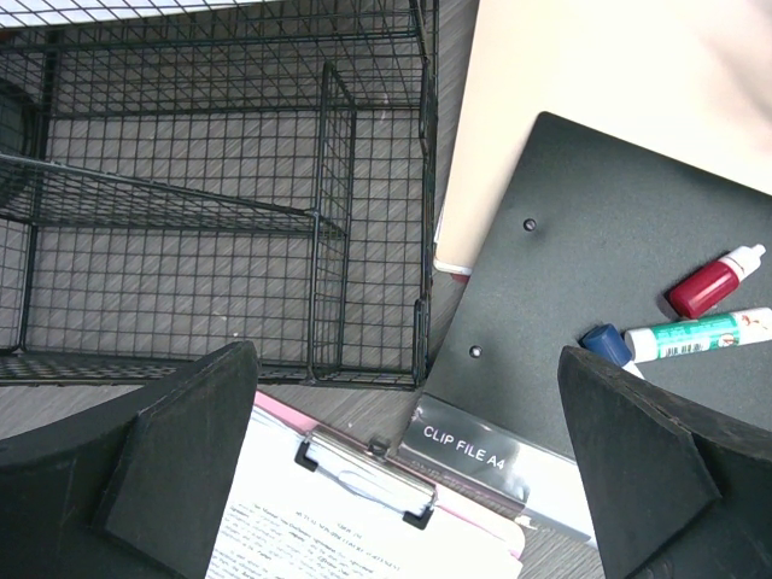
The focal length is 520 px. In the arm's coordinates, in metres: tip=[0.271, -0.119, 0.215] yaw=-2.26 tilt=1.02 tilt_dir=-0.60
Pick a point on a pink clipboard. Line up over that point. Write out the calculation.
Pink clipboard: at (473, 513)
Where the gripper would land: (447, 360)
Gap right in the image ≈ 0.015 m
Gap up in the image ≈ -0.097 m
Image right, in the arm's axes = (cos(yaw), sin(yaw)) = (cos(-2.26), sin(-2.26)) = (-0.636, -0.772)
Image up, in the arm's axes = (-sin(yaw), cos(yaw)) = (0.772, -0.636)
Move = gap right × image right + gap up × image up = 0.015 × (-0.636, -0.772) + (-0.097) × (0.772, -0.636) = (-0.084, 0.050) m
New position = tip + move = (0.271, -0.119) + (-0.084, 0.050) = (0.187, -0.069) m
Distance to move = √((-0.084)² + 0.050²) = 0.098 m
Lined up before moving (within 0.02 m)? 0.098 ≥ 0.02, so no
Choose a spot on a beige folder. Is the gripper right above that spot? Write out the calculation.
Beige folder: at (732, 83)
Where the gripper would land: (447, 360)
Gap right in the image ≈ 0.181 m
Gap up in the image ≈ 0.173 m
Image right, in the arm's axes = (cos(yaw), sin(yaw)) = (cos(-2.26), sin(-2.26)) = (-0.636, -0.772)
Image up, in the arm's axes = (-sin(yaw), cos(yaw)) = (0.772, -0.636)
Move = gap right × image right + gap up × image up = 0.181 × (-0.636, -0.772) + 0.173 × (0.772, -0.636) = (0.018, -0.250) m
New position = tip + move = (0.271, -0.119) + (0.018, -0.250) = (0.289, -0.369) m
Distance to move = √(0.018² + (-0.250)²) = 0.251 m
Lined up (within 0.02 m)? 0.251 ≥ 0.02, so no
